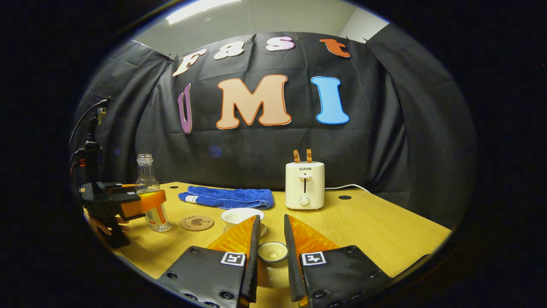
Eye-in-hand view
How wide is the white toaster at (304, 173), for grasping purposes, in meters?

About 0.119 m.

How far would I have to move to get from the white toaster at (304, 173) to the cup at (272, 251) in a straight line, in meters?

About 0.320 m.

